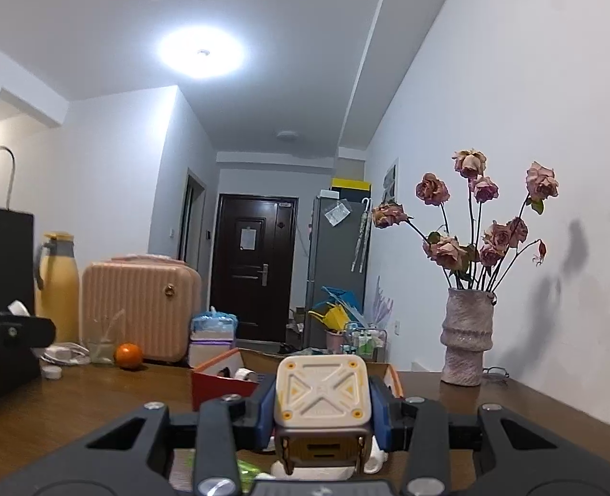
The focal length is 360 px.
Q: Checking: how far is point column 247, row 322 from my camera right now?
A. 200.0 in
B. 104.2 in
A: A
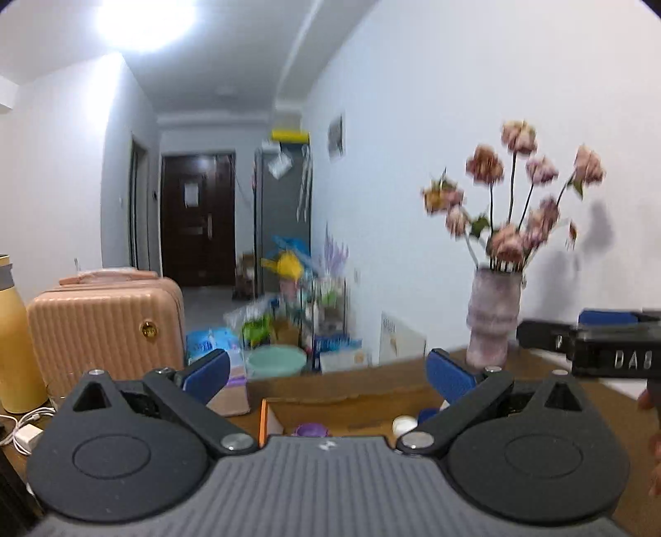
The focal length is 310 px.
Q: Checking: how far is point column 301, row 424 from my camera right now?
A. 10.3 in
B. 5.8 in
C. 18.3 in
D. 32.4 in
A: C
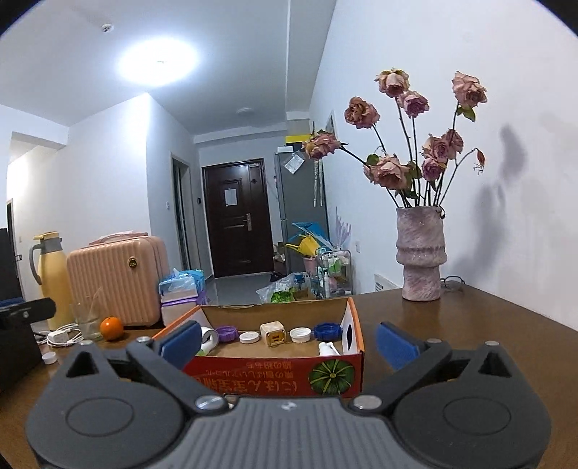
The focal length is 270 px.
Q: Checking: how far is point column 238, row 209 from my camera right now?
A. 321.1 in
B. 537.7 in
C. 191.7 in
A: C
